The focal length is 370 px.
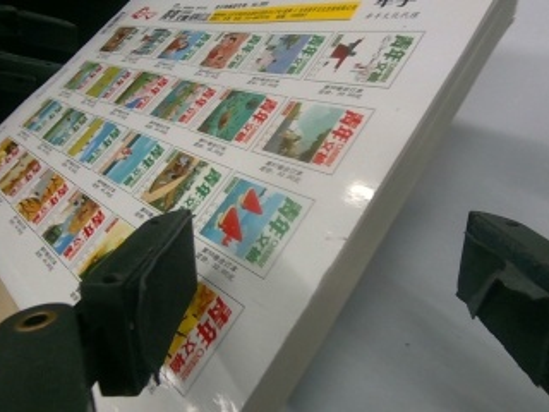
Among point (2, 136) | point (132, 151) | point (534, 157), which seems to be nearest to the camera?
point (534, 157)

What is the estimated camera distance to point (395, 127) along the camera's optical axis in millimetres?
94

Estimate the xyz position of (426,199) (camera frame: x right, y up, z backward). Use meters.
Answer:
(0.066, 0.003, -0.158)

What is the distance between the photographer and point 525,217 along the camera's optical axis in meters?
0.136

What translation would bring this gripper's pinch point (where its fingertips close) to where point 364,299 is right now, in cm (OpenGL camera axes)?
(2.1, -3.0, -3.3)

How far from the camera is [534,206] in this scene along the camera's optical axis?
0.449 ft

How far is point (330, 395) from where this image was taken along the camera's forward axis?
0.131 m

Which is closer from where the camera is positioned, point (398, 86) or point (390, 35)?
point (398, 86)

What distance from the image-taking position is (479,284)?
3.31 inches

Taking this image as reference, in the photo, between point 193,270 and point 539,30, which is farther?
point 539,30

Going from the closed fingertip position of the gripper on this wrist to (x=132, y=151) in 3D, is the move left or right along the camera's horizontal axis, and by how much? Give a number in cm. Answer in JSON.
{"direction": "left", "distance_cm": 7.9}

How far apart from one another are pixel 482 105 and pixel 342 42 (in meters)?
0.083

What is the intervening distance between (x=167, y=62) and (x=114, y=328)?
0.175m

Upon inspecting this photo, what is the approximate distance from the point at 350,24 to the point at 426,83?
47 millimetres

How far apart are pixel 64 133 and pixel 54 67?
0.266 ft

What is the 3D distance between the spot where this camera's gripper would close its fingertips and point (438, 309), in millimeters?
58

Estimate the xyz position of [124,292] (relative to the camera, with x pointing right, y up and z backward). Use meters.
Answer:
(-0.025, -0.015, -0.063)

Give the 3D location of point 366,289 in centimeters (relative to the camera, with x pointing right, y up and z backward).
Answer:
(3.7, -3.3, -14.7)

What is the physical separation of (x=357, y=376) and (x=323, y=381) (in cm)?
1.3

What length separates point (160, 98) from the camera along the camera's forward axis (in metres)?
0.188

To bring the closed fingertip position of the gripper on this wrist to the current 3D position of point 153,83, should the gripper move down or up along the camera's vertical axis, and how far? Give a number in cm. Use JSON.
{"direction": "up", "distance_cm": 7.2}

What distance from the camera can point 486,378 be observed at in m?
0.114

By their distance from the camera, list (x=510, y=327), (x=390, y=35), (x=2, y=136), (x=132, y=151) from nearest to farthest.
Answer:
(x=510, y=327) → (x=390, y=35) → (x=132, y=151) → (x=2, y=136)

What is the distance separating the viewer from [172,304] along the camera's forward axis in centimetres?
8.1

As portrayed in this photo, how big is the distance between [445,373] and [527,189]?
7.9 centimetres

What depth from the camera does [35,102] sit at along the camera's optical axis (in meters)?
0.262

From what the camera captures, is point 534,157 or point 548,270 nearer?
point 548,270
